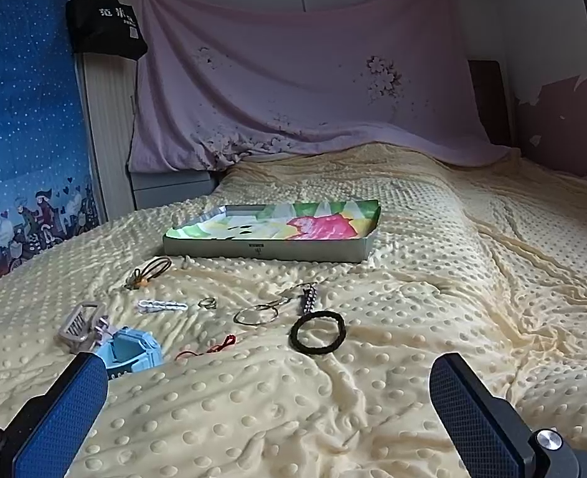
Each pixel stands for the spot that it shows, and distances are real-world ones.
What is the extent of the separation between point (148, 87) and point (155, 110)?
15.2 centimetres

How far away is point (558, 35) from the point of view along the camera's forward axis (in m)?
1.064

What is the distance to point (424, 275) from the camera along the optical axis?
45.7 centimetres

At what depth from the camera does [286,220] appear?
31.04 inches

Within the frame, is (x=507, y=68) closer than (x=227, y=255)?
No

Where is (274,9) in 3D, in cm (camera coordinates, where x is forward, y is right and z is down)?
(182.5, -8.4, -125.2)

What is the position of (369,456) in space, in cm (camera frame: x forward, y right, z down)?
(21.8, 5.2, 14.1)

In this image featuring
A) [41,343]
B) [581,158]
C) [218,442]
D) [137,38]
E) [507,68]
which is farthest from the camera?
[507,68]

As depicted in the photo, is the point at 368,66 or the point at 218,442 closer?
the point at 218,442

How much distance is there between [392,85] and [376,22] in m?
0.364

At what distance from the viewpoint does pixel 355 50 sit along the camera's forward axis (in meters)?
1.775

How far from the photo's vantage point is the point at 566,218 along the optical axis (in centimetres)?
78.2

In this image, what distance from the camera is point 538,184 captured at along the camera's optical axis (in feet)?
3.767

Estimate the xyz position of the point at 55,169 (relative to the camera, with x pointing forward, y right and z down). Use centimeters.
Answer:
(117.6, -85.3, -25.6)

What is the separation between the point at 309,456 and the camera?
0.208 metres

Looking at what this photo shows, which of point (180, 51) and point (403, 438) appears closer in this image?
point (403, 438)

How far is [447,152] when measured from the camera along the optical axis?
148.9cm

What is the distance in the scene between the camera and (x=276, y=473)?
0.637ft

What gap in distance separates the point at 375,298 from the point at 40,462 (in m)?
0.384

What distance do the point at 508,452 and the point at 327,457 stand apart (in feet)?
0.587

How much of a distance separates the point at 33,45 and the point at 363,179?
4.232 feet

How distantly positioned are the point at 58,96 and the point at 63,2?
0.467m

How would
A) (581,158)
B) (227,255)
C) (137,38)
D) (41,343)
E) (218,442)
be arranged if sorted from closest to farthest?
(218,442) < (41,343) < (227,255) < (581,158) < (137,38)
